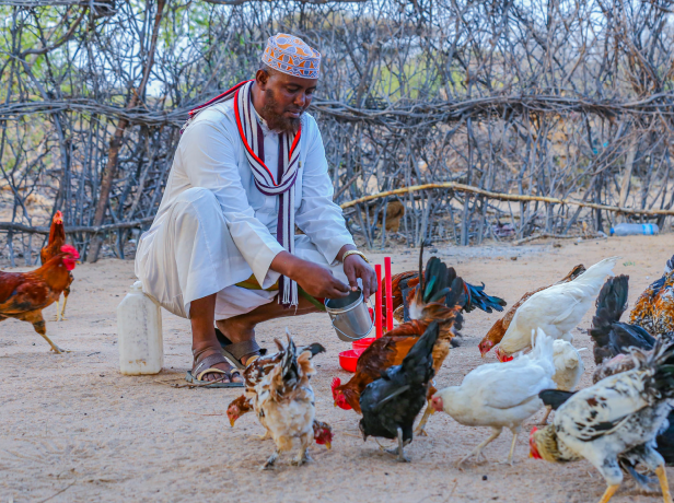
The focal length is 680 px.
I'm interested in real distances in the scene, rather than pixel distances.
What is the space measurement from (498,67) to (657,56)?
7.14ft

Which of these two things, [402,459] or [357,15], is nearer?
[402,459]

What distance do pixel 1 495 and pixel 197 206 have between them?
173 centimetres

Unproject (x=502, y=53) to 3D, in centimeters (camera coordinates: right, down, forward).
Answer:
(212, -254, 863)

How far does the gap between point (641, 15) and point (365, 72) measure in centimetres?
373

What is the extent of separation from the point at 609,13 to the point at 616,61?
2.01ft

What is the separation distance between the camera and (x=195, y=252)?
367 centimetres

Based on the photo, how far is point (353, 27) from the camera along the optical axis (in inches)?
333

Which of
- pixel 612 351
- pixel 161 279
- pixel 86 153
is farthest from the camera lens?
pixel 86 153

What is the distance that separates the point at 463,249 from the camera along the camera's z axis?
28.3 feet

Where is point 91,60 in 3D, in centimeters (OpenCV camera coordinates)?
(-291, -226, 811)

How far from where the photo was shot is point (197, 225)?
3.66m

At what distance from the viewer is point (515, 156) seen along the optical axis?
9114 millimetres

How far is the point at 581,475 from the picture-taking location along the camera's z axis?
2536 millimetres

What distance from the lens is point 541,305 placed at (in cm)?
391

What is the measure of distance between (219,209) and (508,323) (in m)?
1.95

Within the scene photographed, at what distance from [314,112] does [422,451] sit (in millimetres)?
6392

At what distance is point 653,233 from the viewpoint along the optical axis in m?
9.16

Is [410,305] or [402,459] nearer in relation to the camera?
[402,459]

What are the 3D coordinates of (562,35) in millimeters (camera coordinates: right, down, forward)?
(2876, -2750, 8560)

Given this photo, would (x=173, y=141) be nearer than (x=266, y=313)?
No

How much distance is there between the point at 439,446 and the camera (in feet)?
9.52

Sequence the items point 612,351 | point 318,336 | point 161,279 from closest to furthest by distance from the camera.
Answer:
point 612,351
point 161,279
point 318,336
